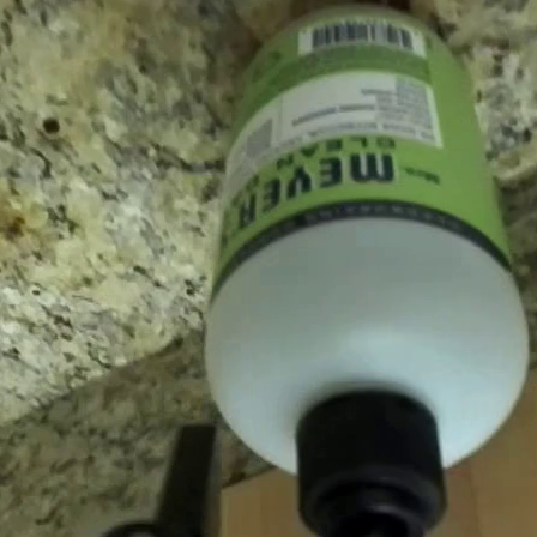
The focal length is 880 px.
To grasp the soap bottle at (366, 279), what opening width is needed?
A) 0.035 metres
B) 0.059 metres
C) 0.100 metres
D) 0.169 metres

B) 0.059 metres

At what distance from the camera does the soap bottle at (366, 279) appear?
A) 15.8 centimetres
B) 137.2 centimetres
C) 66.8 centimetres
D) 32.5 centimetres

A) 15.8 centimetres

